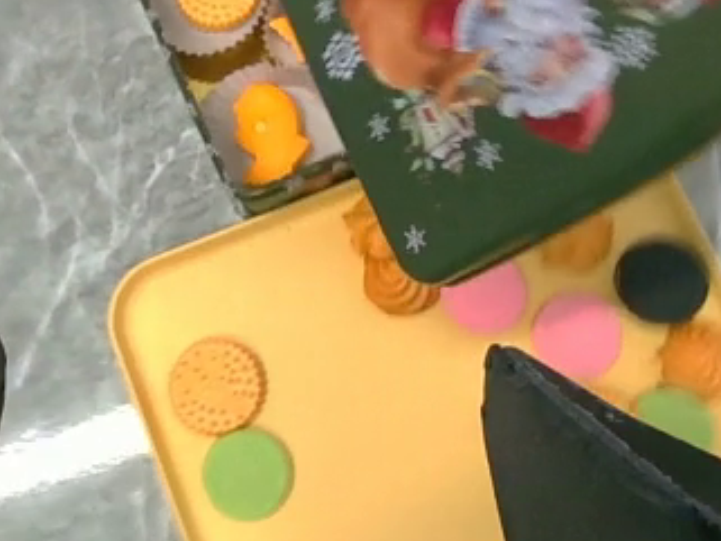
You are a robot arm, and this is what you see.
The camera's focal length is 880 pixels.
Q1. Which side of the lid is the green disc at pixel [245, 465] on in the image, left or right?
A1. left

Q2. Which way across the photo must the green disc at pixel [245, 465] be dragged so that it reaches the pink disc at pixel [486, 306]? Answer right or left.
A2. right

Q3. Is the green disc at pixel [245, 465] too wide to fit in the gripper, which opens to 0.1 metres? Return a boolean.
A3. false

